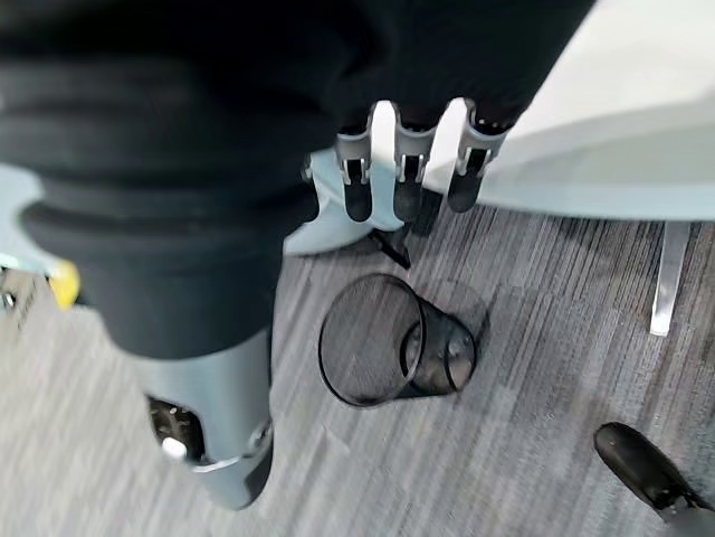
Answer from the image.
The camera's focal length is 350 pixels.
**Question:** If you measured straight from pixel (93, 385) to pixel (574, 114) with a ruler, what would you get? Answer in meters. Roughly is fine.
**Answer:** 2.24

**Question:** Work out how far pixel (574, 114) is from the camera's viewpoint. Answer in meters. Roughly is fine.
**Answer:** 0.15

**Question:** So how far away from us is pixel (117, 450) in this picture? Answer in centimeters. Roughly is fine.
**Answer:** 148

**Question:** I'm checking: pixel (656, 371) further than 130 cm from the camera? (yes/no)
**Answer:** No.

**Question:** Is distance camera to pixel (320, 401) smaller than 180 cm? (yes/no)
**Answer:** Yes.

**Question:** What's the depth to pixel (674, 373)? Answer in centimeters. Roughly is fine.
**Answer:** 53

